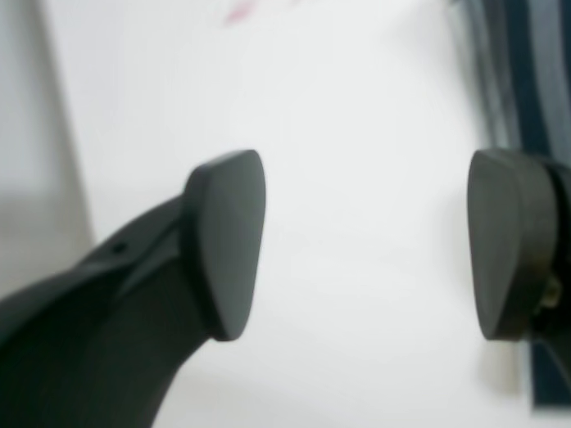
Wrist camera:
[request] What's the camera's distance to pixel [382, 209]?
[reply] About 24.5 cm from the camera.
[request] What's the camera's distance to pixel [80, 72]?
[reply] About 37.0 cm from the camera.
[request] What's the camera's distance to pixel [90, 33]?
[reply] About 36.1 cm from the camera.
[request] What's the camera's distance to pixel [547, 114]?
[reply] About 19.2 cm from the camera.
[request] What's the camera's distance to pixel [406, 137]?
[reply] About 23.4 cm from the camera.
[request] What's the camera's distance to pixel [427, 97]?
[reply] About 22.6 cm from the camera.
